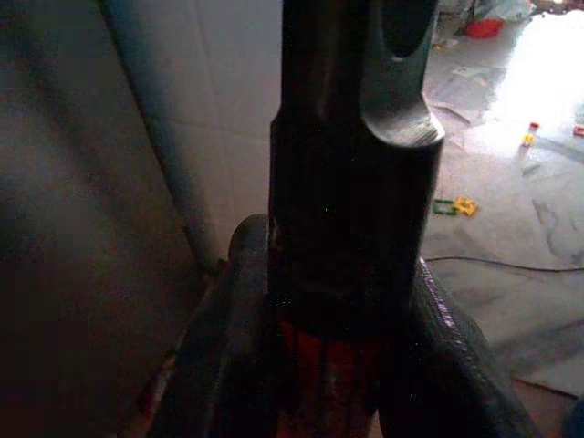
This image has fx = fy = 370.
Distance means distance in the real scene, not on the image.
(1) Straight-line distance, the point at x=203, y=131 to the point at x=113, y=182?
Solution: Approximately 193 millimeters.
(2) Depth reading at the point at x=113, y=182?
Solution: Approximately 607 millimeters.
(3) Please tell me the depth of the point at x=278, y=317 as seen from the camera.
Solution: Approximately 65 millimeters.
